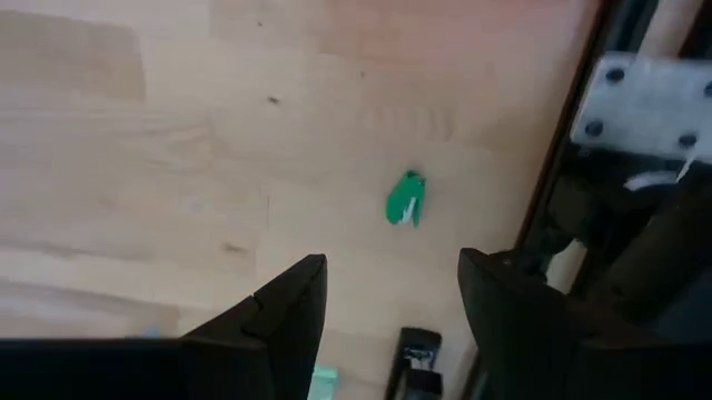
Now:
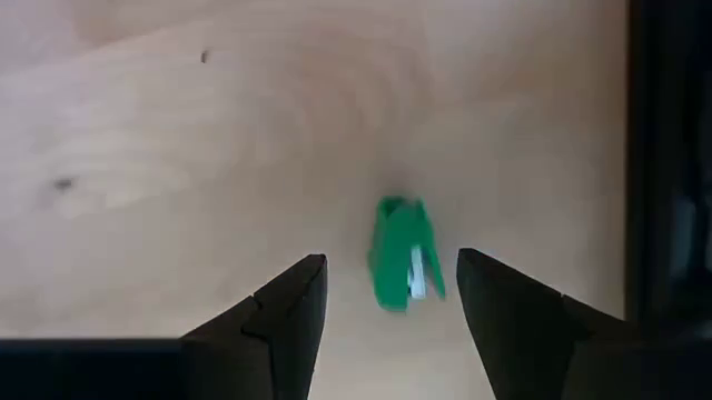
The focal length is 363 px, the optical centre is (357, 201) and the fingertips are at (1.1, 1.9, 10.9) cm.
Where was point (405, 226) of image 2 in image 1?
[413, 186]
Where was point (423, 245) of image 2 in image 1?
[418, 198]
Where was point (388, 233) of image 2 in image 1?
[403, 186]
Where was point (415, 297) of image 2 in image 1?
[404, 221]
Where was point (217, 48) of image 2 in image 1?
[369, 73]
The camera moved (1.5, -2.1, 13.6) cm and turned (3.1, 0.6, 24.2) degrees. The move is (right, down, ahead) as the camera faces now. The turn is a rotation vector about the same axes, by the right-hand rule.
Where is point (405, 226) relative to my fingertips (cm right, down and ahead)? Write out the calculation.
Same point in image 1: (413, 186)
Lens distortion: small
Without the rotation = (413, 186) rotated by (-3.1, -0.6, -24.2) degrees = (402, 184)
Parallax in y = 184 − 226 = -42 px
Pixels from centre = 184 − 201 = -17 px
Depth = (focal length × move down − pixels from centre × move ahead) / parallax = (363 × (-2.1) − (-17) × 13.6) / (-42) = (-762.3 − (-231.2)) / (-42) = -531.1 / (-42) = 12.6 cm
Right of the camera = (x − centre x) × depth / focal length = (405 − 357) × 12.6 / 363 = 1.7 cm
Down from the camera = (y − centre y) × depth / focal length = (226 − 201) × 12.6 / 363 = 0.9 cm
Offset = (right, down, depth) − fingertips = (1.7, 0.9, 12.6) − (1.1, 1.9, 10.9) = (0.6, -1.0, 1.7) cm
Is that point where the fingertips would close? no
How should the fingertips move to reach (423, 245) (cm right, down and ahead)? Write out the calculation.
Same point in image 1: (418, 198)
Lens distortion: small
Without the rotation = (418, 198) rotated by (-3.1, -0.6, -24.2) degrees = (412, 193)
Parallax in y = 193 − 245 = -52 px
Pixels from centre = 193 − 201 = -8 px
Depth = (focal length × move down − pixels from centre × move ahead) / parallax = (363 × (-2.1) − (-8) × 13.6) / (-52) = (-762.3 − (-108.8)) / (-52) = -653.5 / (-52) = 12.6 cm
Right of the camera = (x − centre x) × depth / focal length = (423 − 357) × 12.6 / 363 = 2.3 cm
Down from the camera = (y − centre y) × depth / focal length = (245 − 201) × 12.6 / 363 = 1.5 cm
Offset = (right, down, depth) − fingertips = (2.3, 1.5, 12.6) − (1.1, 1.9, 10.9) = (1.2, -0.4, 1.7) cm
Is that point where the fingertips would close? no
